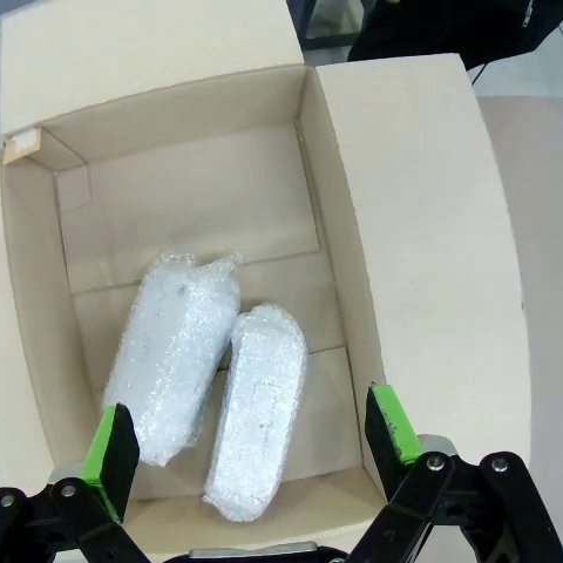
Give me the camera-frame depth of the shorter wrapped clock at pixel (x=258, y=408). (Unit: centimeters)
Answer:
Around 30.4 cm.
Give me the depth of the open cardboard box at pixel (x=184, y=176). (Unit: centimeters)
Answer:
Around 38.3 cm.
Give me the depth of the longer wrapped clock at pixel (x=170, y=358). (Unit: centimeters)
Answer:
Around 30.6 cm.
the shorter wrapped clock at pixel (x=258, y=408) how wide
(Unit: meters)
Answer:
Looks like 0.055 m.
